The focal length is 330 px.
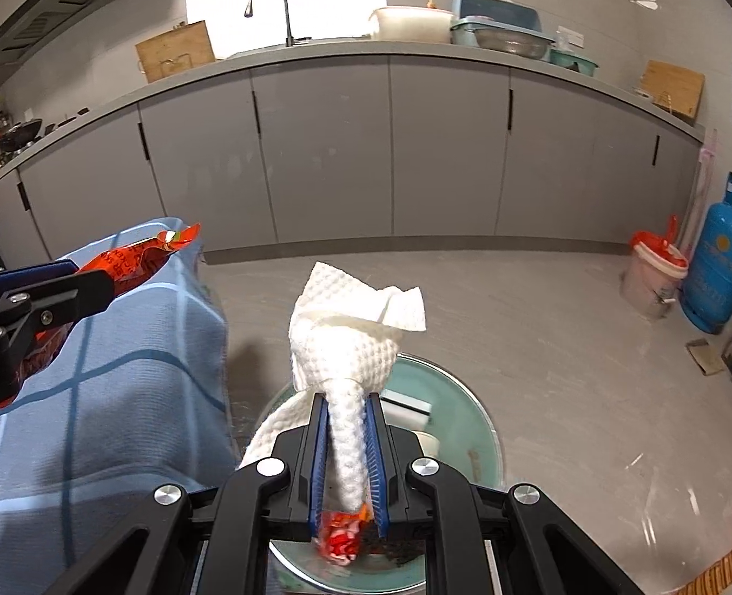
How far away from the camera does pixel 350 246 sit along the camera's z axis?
4.044 ft

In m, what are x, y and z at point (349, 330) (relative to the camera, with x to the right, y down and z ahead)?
(-0.006, 0.013, 0.130)

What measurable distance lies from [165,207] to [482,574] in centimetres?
132.9

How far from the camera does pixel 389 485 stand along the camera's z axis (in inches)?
2.77

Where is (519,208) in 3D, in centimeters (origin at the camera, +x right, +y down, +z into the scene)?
(58.2, -34.4, 114.4)

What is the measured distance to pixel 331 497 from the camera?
0.10 metres

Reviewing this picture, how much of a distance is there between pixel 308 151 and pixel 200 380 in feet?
3.05

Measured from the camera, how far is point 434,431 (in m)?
0.35

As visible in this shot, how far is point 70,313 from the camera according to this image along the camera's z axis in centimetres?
8.4

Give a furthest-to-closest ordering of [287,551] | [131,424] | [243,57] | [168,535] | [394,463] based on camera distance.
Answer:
[243,57], [287,551], [131,424], [394,463], [168,535]

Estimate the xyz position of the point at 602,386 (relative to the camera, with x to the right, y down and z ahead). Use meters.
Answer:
(0.669, 0.231, 0.737)

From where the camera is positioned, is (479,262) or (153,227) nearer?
(153,227)

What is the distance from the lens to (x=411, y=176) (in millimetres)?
1070

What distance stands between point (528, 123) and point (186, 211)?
125.9 centimetres

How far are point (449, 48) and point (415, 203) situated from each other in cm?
56.1

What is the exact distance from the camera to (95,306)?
10.1 centimetres

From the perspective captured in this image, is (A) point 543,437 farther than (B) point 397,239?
No

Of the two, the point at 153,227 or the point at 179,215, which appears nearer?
the point at 153,227

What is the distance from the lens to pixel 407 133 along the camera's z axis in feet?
3.21

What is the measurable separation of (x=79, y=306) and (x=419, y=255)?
1206 mm

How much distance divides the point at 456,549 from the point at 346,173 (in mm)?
1107

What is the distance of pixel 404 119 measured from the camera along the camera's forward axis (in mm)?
948

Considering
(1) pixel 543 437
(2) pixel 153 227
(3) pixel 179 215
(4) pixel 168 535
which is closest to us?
(4) pixel 168 535
